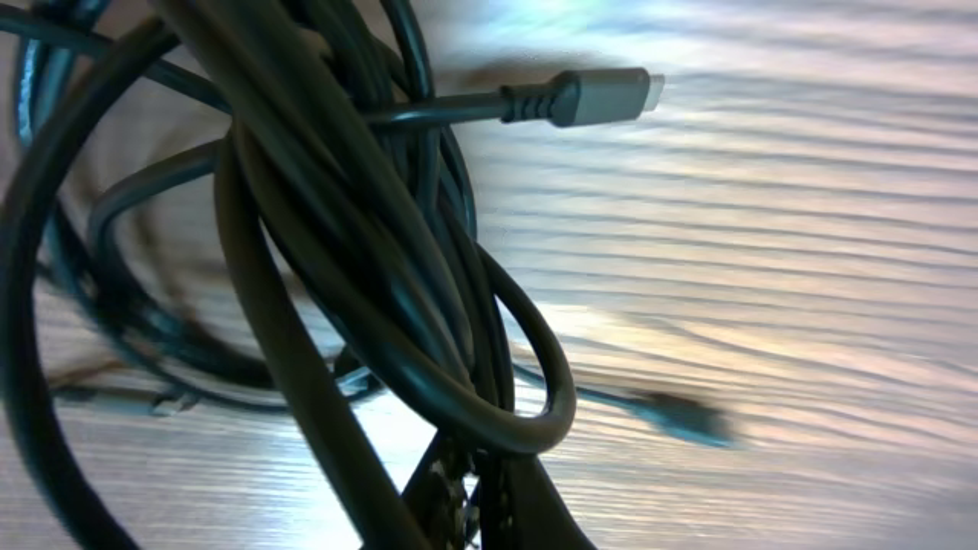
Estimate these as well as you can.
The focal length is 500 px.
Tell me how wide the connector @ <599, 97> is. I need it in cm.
1.3
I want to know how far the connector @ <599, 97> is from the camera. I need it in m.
0.126
